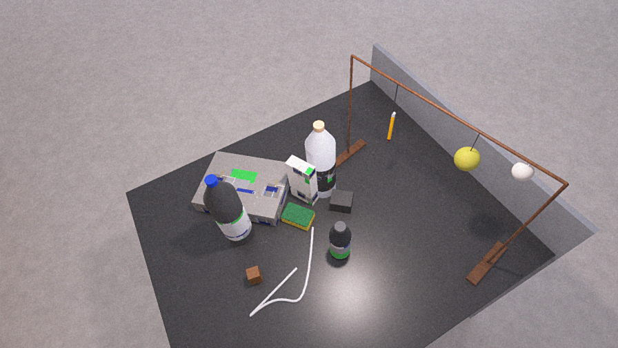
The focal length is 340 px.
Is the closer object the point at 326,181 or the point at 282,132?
the point at 326,181

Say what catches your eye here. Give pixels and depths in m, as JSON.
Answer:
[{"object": "sponge", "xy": [298, 216], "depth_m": 1.075}, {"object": "box", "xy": [302, 179], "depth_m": 1.026}, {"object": "bottle", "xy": [322, 158], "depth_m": 0.962}]

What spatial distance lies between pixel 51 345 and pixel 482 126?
277.3cm

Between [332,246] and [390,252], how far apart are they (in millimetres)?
194

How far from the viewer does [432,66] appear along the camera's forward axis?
266.5 cm

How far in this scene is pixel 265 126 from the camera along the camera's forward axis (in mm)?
2437

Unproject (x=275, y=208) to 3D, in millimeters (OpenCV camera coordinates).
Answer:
(-104, 109, 1068)

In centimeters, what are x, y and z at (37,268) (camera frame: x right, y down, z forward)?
(-154.0, 53.8, 194.1)

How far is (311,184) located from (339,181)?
172 millimetres

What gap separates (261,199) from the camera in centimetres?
109.0

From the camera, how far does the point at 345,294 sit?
0.961 meters

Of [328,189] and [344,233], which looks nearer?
[344,233]

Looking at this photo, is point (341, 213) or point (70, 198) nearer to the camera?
point (341, 213)

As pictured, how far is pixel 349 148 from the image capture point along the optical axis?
1202 millimetres

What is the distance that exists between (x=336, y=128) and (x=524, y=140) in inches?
61.53

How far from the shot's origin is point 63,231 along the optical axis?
206.7 cm

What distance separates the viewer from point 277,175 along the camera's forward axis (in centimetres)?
113.8

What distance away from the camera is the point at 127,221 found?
2073 mm
